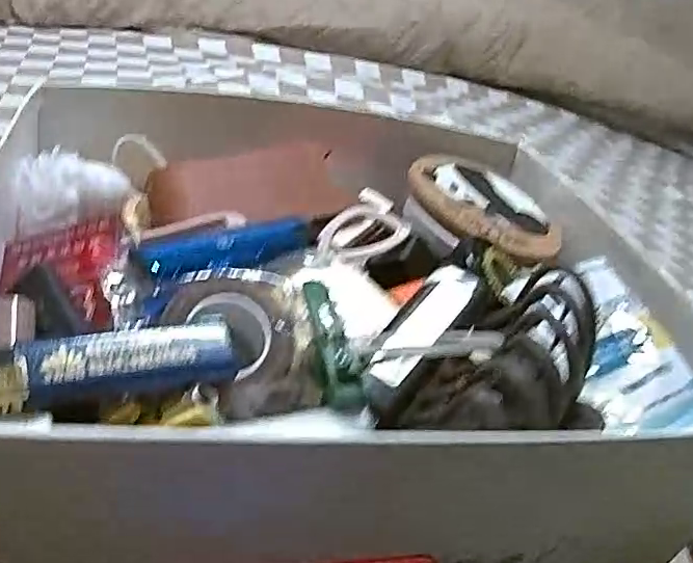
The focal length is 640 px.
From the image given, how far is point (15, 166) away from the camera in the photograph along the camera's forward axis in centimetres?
25.9

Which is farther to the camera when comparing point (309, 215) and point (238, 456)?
point (309, 215)

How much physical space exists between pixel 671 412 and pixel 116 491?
0.21 metres

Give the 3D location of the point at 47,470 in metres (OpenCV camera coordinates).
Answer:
(-0.064, 0.040, 0.122)

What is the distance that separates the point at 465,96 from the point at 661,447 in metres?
0.88

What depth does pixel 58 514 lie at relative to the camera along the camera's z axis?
13.1 cm

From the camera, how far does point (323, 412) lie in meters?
0.19

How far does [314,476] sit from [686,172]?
1.15 meters

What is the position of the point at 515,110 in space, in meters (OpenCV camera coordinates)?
(0.282, -0.283, 0.998)

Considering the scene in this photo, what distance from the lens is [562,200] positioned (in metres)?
0.37

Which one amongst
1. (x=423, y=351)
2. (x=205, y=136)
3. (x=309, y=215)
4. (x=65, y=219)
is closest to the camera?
(x=423, y=351)

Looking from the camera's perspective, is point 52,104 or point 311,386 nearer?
point 311,386

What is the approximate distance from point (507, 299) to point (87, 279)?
164mm

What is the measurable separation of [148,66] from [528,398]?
27.37 inches

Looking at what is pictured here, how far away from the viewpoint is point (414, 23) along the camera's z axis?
0.98 meters

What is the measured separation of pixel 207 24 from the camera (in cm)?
91.5

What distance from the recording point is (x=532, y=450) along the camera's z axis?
161mm

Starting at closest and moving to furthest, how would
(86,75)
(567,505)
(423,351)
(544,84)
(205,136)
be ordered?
(567,505) → (423,351) → (205,136) → (86,75) → (544,84)

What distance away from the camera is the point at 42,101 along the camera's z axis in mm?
311

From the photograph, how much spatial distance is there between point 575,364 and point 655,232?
2.022ft

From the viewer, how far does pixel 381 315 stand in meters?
0.25

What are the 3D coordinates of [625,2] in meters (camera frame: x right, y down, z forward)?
(0.660, -0.655, 1.272)

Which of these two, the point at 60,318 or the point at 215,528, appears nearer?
the point at 215,528
